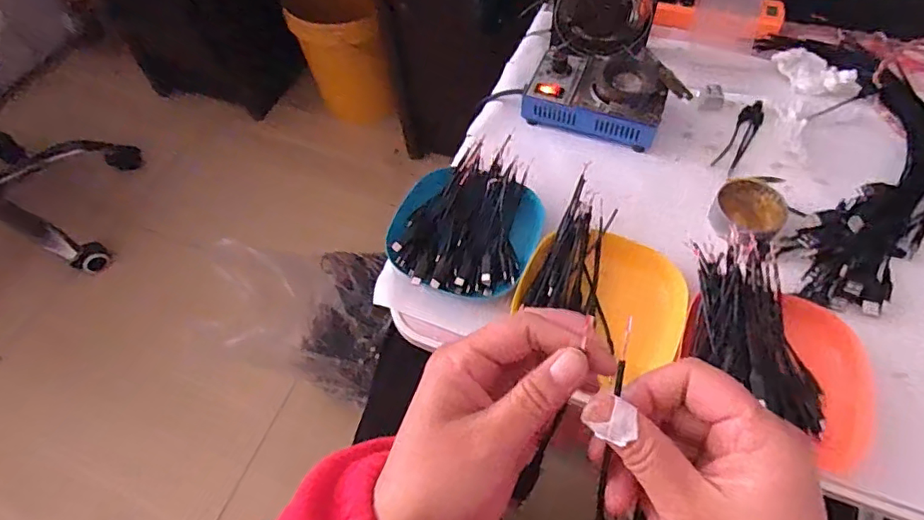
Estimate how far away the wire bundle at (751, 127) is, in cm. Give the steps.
Edges: (763, 107), (728, 170)
Actual span ~ 8.1 cm
Span in the image = sqrt((763 - 728)**2 + (170 - 107)**2) = 72 px
Focal length ~ 540 px
Depth = focal length * actual span / span in the image = 540 * 8.1 / 72 = 60.8 cm
